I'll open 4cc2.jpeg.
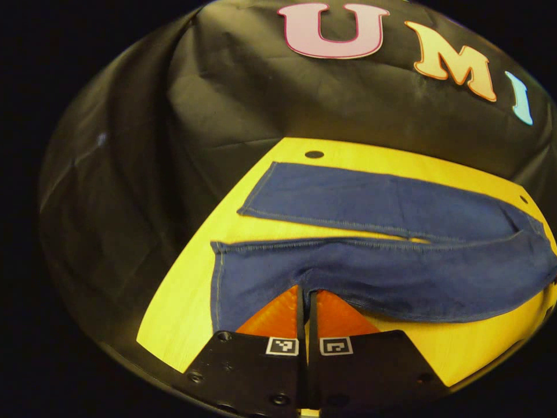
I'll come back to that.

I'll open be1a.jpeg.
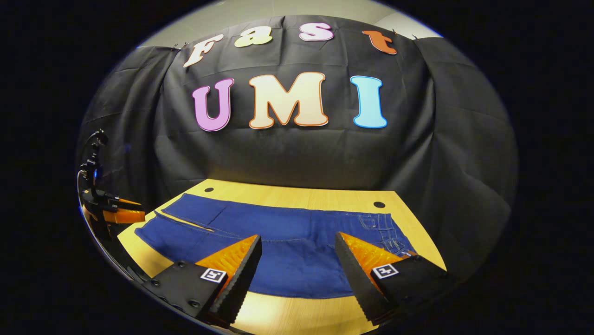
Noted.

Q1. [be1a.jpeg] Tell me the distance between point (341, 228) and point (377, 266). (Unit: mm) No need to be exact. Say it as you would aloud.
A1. Three hundred ninety-three millimetres.

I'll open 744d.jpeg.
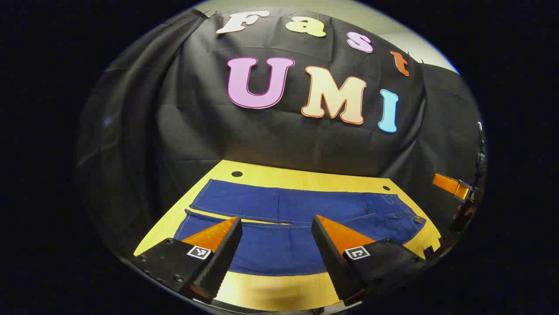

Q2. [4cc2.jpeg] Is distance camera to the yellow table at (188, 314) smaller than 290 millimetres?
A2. Yes.

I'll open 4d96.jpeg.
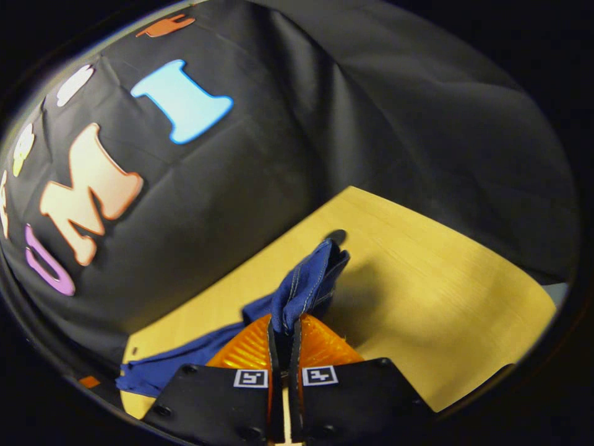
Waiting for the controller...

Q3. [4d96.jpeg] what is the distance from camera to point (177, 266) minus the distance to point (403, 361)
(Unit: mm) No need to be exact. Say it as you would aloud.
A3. Three hundred fifty-nine millimetres.

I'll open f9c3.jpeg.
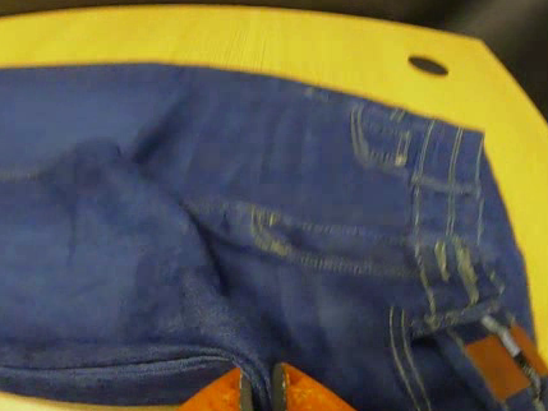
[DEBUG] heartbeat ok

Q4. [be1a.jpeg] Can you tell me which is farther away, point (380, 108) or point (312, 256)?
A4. Point (380, 108).

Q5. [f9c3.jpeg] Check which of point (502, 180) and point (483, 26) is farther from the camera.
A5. Point (483, 26).

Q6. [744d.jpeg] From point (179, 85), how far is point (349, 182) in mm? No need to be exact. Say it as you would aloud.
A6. One thousand one hundred millimetres.

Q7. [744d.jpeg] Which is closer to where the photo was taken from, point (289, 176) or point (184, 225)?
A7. Point (184, 225).

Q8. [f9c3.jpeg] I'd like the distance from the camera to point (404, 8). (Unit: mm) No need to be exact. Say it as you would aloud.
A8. Five hundred forty-four millimetres.

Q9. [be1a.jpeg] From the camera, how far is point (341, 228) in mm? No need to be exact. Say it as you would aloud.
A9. Four hundred thirty-eight millimetres.

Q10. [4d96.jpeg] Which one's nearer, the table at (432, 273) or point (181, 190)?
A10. The table at (432, 273).

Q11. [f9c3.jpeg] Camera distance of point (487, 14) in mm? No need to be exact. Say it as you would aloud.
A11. Five hundred forty millimetres.

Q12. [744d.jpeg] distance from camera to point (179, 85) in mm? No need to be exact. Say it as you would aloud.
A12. Four hundred ninety-eight millimetres.

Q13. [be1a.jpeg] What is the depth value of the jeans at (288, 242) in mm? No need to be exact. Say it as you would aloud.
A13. Three hundred eighty-five millimetres.

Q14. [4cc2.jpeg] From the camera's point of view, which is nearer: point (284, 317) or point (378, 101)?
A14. Point (284, 317).

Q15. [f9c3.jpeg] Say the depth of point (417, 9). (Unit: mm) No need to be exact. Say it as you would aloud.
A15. Five hundred forty-three millimetres.

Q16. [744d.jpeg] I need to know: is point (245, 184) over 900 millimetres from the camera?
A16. No.

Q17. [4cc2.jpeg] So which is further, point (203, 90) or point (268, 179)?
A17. Point (203, 90).

